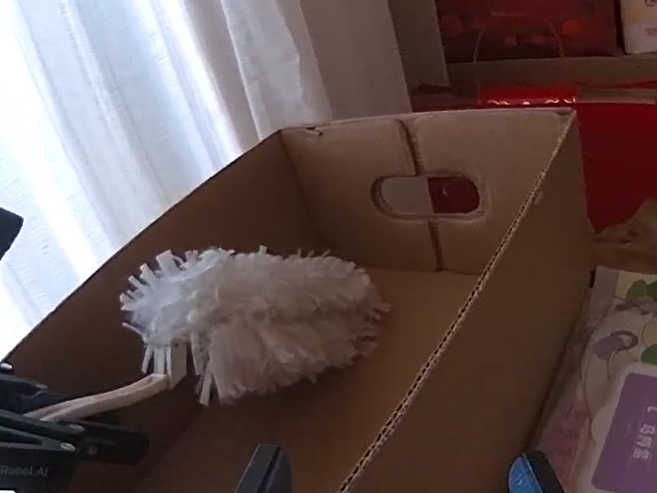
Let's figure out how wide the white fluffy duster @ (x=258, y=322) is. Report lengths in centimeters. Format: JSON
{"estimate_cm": 8.4}
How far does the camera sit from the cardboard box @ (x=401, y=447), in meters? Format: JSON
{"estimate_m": 0.169}
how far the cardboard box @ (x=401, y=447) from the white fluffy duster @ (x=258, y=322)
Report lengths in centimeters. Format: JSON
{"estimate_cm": 18.4}
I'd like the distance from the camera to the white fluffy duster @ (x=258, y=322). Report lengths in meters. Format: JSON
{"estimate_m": 0.328}
